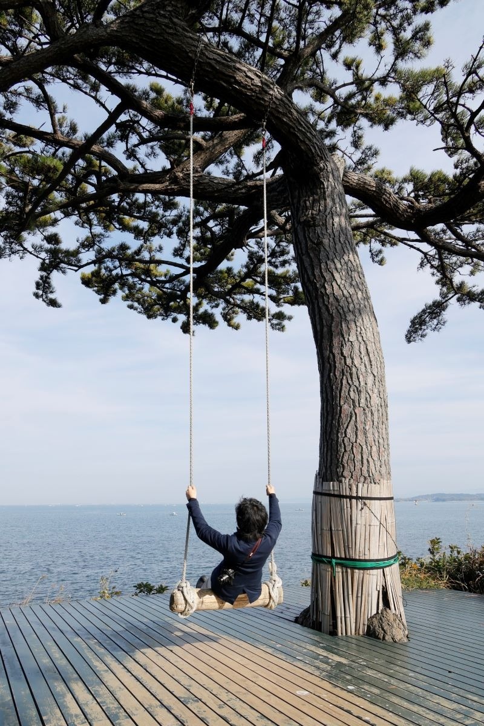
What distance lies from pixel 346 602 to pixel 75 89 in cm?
507

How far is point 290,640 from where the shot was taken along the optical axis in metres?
3.57

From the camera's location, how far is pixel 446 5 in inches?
212

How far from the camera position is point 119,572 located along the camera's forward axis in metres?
17.1

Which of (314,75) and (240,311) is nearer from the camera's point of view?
(314,75)

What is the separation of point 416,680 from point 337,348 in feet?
6.99

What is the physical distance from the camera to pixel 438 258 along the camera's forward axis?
717 centimetres

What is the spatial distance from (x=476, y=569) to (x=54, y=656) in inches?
165

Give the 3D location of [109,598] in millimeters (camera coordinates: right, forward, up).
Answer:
(-1188, 5105, -2113)

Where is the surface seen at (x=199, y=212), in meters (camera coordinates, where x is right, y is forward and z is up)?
(-0.54, 7.24, 1.92)

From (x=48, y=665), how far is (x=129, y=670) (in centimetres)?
47

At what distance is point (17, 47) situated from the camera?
523 centimetres

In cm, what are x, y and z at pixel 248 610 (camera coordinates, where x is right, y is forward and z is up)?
(6, 454, -198)

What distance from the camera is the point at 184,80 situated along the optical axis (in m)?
4.12

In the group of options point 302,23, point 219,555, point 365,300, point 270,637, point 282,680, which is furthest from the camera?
point 219,555

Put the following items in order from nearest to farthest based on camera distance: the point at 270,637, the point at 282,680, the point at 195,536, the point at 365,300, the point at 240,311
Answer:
the point at 282,680
the point at 270,637
the point at 365,300
the point at 240,311
the point at 195,536

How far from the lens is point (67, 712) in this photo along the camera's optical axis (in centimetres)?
246

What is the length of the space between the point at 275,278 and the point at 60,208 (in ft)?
11.1

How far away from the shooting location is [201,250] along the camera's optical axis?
7.88 m

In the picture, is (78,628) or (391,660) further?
(78,628)

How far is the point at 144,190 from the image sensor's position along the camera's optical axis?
17.7 feet

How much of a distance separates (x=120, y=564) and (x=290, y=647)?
17.3 m

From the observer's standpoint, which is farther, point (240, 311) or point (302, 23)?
point (240, 311)
